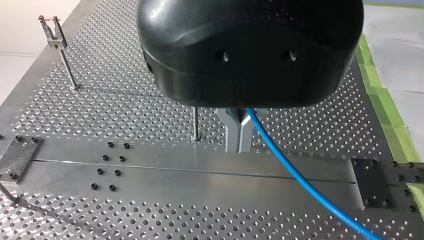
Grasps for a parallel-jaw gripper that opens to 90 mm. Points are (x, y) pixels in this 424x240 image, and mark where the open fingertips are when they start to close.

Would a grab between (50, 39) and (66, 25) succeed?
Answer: Yes

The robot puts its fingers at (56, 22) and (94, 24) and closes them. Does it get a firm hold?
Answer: No

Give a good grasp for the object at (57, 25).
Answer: [[33, 31], [72, 33]]

